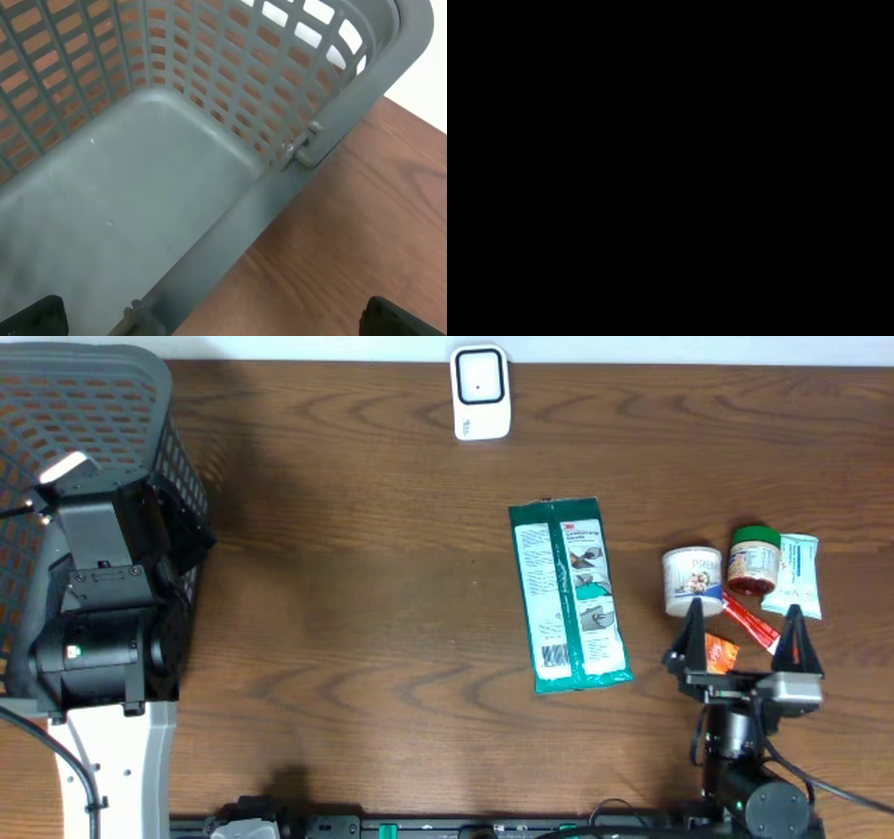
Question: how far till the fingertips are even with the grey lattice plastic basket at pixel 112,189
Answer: To be level with the grey lattice plastic basket at pixel 112,189, the gripper must still advance 30.7 cm.

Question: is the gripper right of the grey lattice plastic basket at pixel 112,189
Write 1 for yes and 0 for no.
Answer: 1

